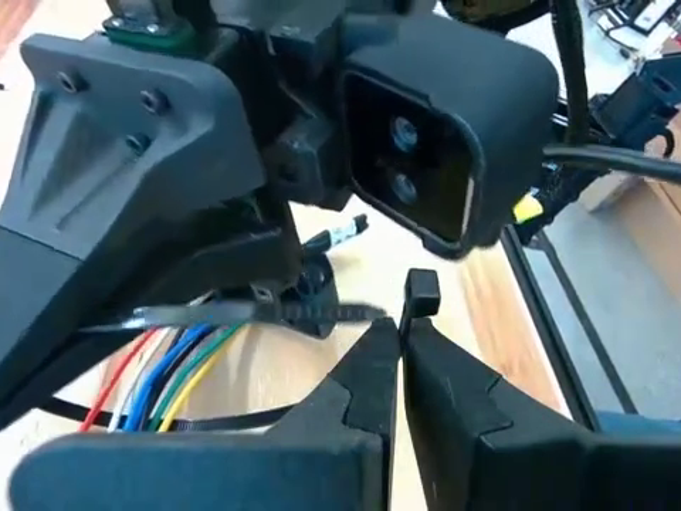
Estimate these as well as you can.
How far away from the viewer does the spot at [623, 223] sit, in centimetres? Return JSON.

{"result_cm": 255.4}

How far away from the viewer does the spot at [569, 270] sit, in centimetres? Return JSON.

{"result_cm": 202.0}

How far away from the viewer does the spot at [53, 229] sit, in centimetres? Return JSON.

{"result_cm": 9.5}

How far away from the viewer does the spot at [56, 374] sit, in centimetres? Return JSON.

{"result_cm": 10.1}

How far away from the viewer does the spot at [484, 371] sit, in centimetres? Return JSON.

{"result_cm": 7.5}

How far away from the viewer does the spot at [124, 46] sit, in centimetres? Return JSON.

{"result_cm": 9.8}

